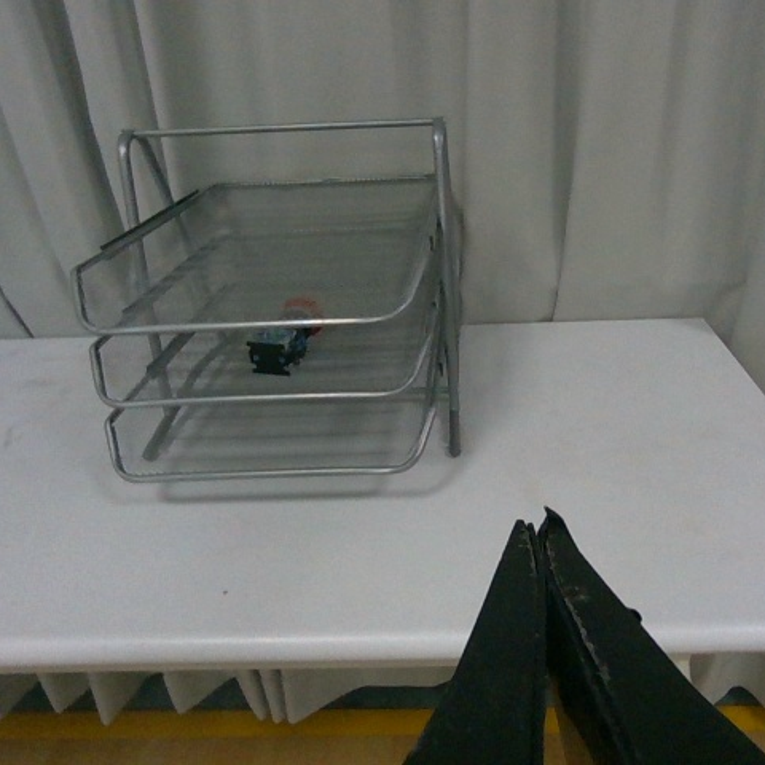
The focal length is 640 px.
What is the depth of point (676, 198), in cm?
68.8
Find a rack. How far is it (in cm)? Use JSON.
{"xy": [274, 322], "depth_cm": 44.5}
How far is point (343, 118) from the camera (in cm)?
64.6
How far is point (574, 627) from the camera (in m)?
0.07
